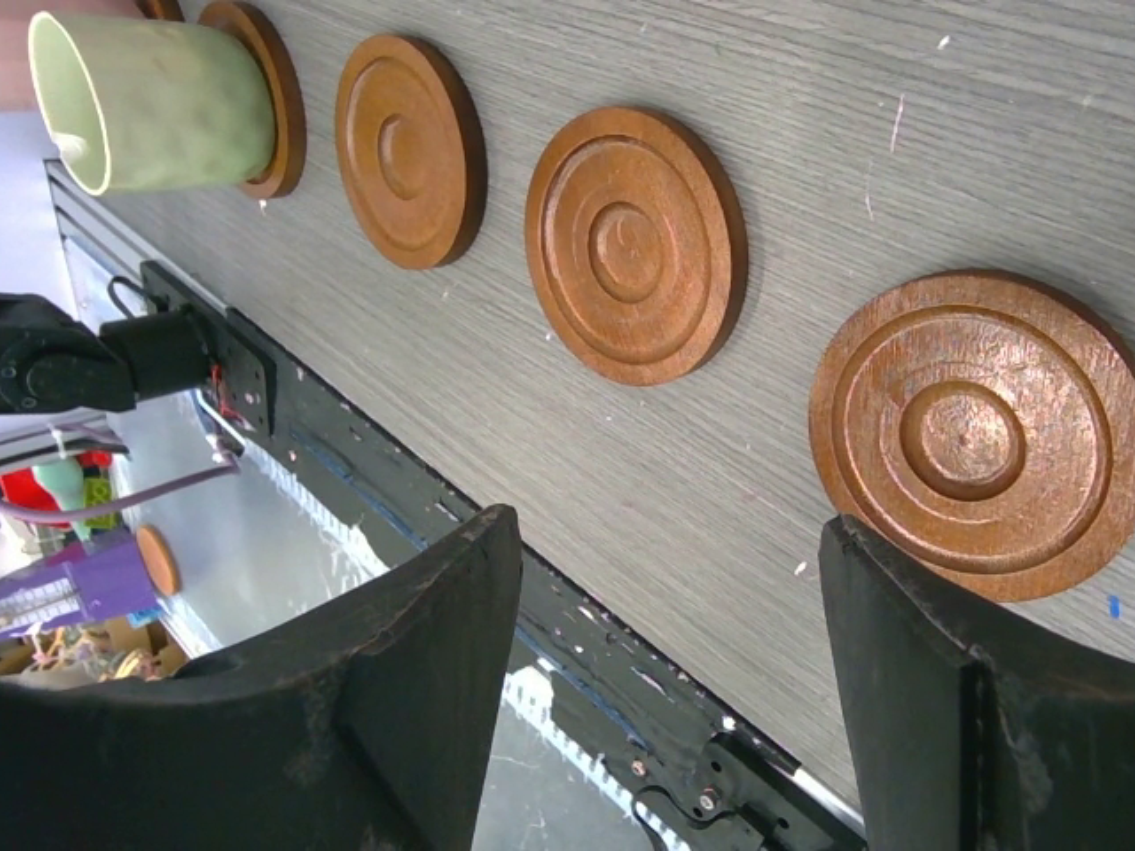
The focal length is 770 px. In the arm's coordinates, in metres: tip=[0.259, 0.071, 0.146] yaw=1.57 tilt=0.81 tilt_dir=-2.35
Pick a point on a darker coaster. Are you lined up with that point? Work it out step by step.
Darker coaster: pixel (983, 426)
Going straight down, the gripper lands at: (914, 381)
Error right in the image ≈ 0.022 m
Error up in the image ≈ -0.011 m
Image right, in the arm's axes = (cos(yaw), sin(yaw)) = (cos(1.57), sin(1.57)) = (0.001, 1.000)
Image up, in the arm's axes = (-sin(yaw), cos(yaw)) = (-1.000, 0.001)
Move = error right * image right + error up * image up = 0.022 * (0.001, 1.000) + (-0.011) * (-1.000, 0.001) = (0.011, 0.022) m
Target = tip + move = (0.259, 0.071) + (0.011, 0.022) = (0.270, 0.093) m
Distance to move = sqrt(0.011^2 + 0.022^2) = 0.025 m
Lined up (within 0.02 m)? 0.025 >= 0.02, so no
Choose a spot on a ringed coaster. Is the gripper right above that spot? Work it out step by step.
Ringed coaster: pixel (408, 133)
Going straight down, the gripper lands at: (914, 381)
Error right in the image ≈ -0.261 m
Error up in the image ≈ 0.081 m
Image right, in the arm's axes = (cos(yaw), sin(yaw)) = (cos(1.57), sin(1.57)) = (0.001, 1.000)
Image up, in the arm's axes = (-sin(yaw), cos(yaw)) = (-1.000, 0.001)
Move = error right * image right + error up * image up = -0.261 * (0.001, 1.000) + 0.081 * (-1.000, 0.001) = (-0.081, -0.261) m
Target = tip + move = (0.259, 0.071) + (-0.081, -0.261) = (0.178, -0.190) m
Distance to move = sqrt((-0.081)^2 + (-0.261)^2) = 0.273 m
Lined up (within 0.02 m)? 0.273 >= 0.02, so no
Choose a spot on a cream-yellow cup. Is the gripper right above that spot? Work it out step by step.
Cream-yellow cup: pixel (153, 93)
Going straight down, the gripper lands at: (914, 381)
Error right in the image ≈ -0.383 m
Error up in the image ≈ 0.102 m
Image right, in the arm's axes = (cos(yaw), sin(yaw)) = (cos(1.57), sin(1.57)) = (0.001, 1.000)
Image up, in the arm's axes = (-sin(yaw), cos(yaw)) = (-1.000, 0.001)
Move = error right * image right + error up * image up = -0.383 * (0.001, 1.000) + 0.102 * (-1.000, 0.001) = (-0.102, -0.383) m
Target = tip + move = (0.259, 0.071) + (-0.102, -0.383) = (0.157, -0.312) m
Distance to move = sqrt((-0.102)^2 + (-0.383)^2) = 0.396 m
Lined up (within 0.02 m)? 0.396 >= 0.02, so no
